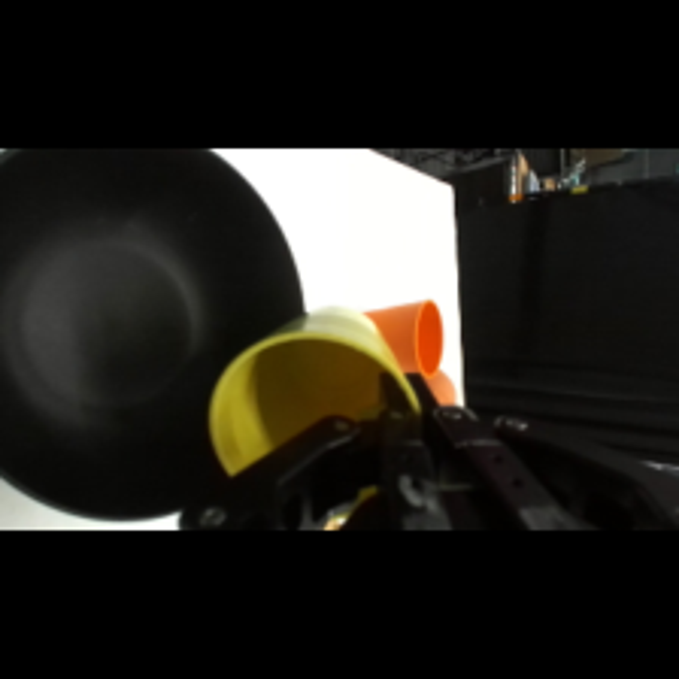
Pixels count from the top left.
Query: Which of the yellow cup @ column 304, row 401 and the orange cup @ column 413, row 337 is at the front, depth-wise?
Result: The yellow cup
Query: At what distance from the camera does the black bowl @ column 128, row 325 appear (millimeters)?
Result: 207mm
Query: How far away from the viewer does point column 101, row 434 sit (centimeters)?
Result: 18.6cm
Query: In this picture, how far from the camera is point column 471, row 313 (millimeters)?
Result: 1454mm
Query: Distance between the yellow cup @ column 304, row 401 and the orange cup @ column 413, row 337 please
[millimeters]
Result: 188mm
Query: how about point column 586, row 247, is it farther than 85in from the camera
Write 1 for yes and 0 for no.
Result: 0
